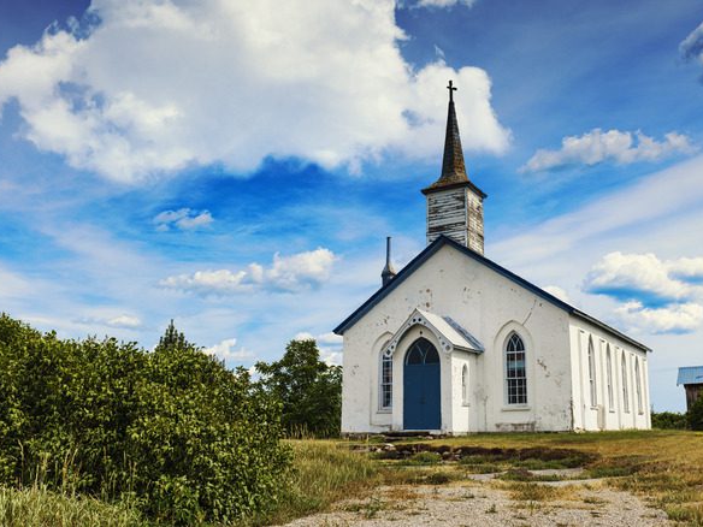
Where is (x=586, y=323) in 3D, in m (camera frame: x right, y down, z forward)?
(9.29, 2.35, 27.49)

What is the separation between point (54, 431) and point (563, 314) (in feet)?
64.2

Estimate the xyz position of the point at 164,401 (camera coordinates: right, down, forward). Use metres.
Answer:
(-2.36, 1.74, 8.97)

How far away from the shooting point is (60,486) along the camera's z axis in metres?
8.87

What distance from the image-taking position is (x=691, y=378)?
170 ft

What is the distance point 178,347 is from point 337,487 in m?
3.53

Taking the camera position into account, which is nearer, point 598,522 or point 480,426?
point 598,522

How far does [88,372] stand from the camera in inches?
366

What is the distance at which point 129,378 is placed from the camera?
9.40 meters

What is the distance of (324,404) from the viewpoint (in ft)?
118

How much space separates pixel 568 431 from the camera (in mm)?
24129

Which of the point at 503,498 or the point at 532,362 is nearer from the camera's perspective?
the point at 503,498

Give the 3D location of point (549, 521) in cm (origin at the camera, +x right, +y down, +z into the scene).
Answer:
(244, 318, 858)

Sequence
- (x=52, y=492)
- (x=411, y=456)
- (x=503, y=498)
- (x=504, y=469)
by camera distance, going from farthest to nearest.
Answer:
(x=411, y=456) → (x=504, y=469) → (x=503, y=498) → (x=52, y=492)

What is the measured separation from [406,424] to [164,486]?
17.9 metres

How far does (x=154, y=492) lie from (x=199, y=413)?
1112mm

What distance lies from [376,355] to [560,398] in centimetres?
737

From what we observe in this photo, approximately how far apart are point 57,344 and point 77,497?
2152 millimetres

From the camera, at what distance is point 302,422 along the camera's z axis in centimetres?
3570

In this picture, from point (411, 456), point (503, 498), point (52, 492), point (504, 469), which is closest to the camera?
point (52, 492)

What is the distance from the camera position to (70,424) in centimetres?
911

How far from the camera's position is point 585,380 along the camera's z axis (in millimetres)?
26087

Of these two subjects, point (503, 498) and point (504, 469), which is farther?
point (504, 469)
